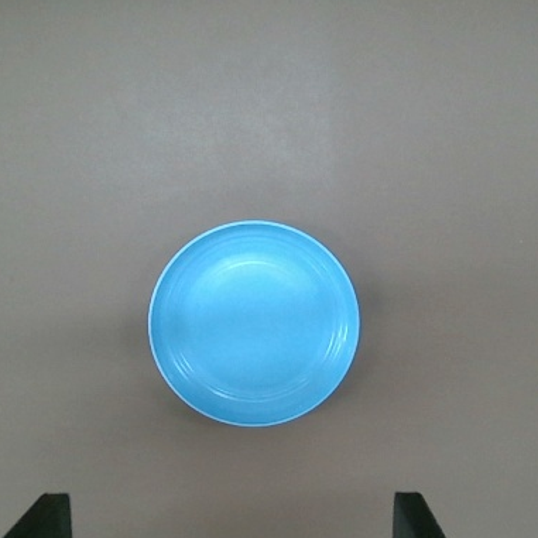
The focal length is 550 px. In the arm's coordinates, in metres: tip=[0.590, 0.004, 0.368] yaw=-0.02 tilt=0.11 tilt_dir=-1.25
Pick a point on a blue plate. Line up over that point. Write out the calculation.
Blue plate: at (253, 314)
Spot straight below the gripper: (244, 292)
Gap right in the image ~ 0.008 m
Gap up in the image ~ -0.022 m
Image right, in the arm's axes = (cos(yaw), sin(yaw)) = (cos(-0.02), sin(-0.02)) = (1.000, -0.020)
Image up, in the arm's axes = (-sin(yaw), cos(yaw)) = (0.020, 1.000)
Move = gap right * image right + gap up * image up = 0.008 * (1.000, -0.020) + (-0.022) * (0.020, 1.000) = (0.008, -0.022) m
Target = tip + move = (0.590, 0.004) + (0.008, -0.022) = (0.598, -0.018) m
Distance to move = sqrt(0.008**2 + (-0.022)**2) = 0.023 m
Already lined up (within 0.02 m)? 0.023 >= 0.02, so no
